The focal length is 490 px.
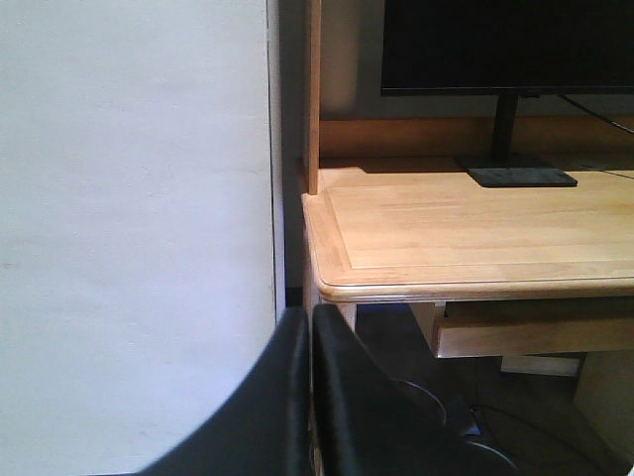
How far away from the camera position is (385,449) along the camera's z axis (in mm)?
62

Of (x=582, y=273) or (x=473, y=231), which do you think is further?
(x=473, y=231)

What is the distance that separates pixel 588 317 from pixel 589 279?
0.061 meters

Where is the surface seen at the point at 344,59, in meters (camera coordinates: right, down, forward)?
(0.077, -0.324, 1.012)

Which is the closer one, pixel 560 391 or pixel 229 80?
pixel 229 80

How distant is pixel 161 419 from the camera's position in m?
0.974

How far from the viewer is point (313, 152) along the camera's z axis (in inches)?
31.68

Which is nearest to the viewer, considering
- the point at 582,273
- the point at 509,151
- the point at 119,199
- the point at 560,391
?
the point at 582,273

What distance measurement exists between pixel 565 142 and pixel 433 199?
1.474 ft

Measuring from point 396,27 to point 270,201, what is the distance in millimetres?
352

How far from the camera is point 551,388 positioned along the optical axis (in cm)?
144.7

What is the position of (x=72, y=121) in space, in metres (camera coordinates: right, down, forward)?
(-0.354, -0.145, 0.749)

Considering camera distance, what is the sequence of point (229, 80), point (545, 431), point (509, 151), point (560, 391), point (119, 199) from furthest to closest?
point (560, 391)
point (545, 431)
point (509, 151)
point (119, 199)
point (229, 80)

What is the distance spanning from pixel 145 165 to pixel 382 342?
110.2cm

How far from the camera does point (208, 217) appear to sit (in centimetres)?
82.8

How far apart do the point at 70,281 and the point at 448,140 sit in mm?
777

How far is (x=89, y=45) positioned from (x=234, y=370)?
61.5 centimetres

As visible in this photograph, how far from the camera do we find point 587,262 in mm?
618

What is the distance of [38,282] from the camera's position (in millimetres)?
847

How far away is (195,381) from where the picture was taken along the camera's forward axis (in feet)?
3.111

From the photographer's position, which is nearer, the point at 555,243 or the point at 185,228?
the point at 555,243

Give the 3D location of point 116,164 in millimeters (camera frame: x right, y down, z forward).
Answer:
(-301, -84, 781)

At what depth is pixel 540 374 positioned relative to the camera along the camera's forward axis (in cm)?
149.8
